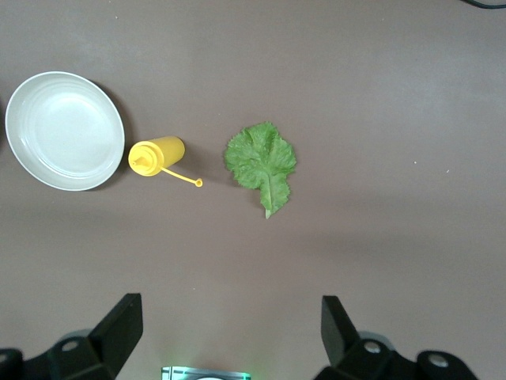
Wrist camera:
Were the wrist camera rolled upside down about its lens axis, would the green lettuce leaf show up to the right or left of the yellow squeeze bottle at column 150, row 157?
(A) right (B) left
(B) left
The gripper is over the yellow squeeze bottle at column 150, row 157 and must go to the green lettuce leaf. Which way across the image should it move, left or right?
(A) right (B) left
(A) right
